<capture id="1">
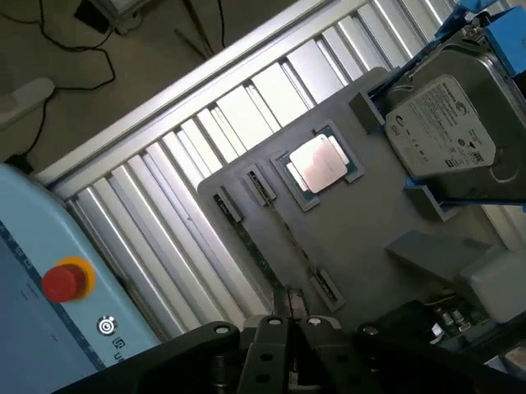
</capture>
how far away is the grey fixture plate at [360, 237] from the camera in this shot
29.8 cm from the camera.
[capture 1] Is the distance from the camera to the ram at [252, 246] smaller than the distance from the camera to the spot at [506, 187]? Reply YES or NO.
NO
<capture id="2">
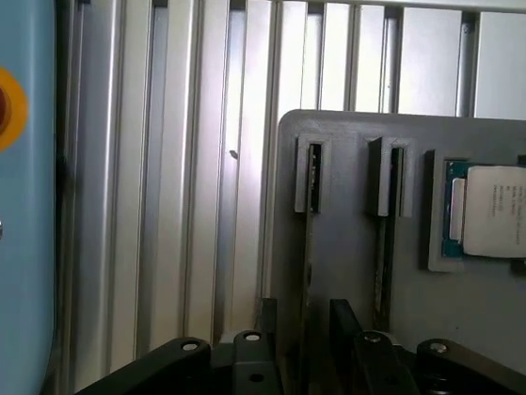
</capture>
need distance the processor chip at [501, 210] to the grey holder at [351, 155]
Looks like 7.4 cm.
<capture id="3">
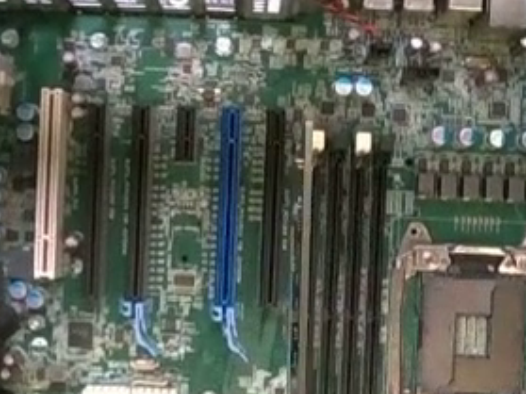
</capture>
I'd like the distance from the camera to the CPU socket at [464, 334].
About 34.4 cm.
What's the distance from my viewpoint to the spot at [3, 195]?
The depth is 34.0 cm.
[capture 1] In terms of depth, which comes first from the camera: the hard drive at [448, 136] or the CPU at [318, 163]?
Looks like the hard drive.
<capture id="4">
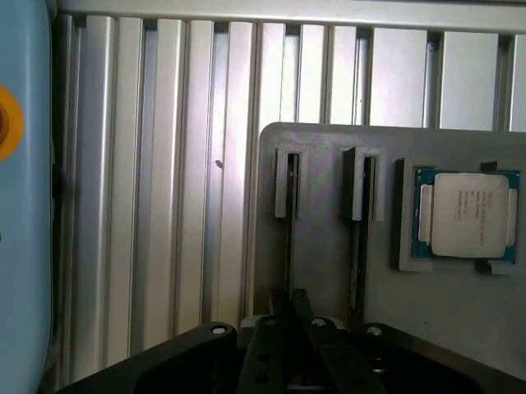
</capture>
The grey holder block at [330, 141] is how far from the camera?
17.4 cm or so.
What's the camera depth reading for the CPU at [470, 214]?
Approximately 16.0 cm.
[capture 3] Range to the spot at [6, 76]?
Approximately 33.8 cm.
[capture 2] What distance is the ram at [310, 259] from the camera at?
18.0 cm.
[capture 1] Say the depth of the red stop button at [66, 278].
The red stop button at [66, 278] sits about 25.2 cm away.
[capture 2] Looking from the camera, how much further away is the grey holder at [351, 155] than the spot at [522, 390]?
About 10.5 cm.
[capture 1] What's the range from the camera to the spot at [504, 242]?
The depth is 30.4 cm.
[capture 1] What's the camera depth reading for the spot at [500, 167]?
It's roughly 18.3 cm from the lens.
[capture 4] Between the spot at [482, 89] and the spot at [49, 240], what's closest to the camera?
I'd say the spot at [49, 240].
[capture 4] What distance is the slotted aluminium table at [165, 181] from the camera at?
Its depth is about 18.3 cm.
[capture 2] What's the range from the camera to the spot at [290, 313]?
Roughly 18.6 cm from the viewpoint.
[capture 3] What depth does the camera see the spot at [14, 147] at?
I'd estimate 34.1 cm.
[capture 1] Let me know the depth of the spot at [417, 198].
I'd estimate 28.0 cm.
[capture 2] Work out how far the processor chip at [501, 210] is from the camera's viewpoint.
About 16.6 cm from the camera.
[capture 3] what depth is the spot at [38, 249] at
Looks like 32.8 cm.
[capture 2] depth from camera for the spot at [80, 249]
I'd say 19.6 cm.
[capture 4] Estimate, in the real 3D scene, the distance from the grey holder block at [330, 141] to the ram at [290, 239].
The distance is about 5.6 cm.
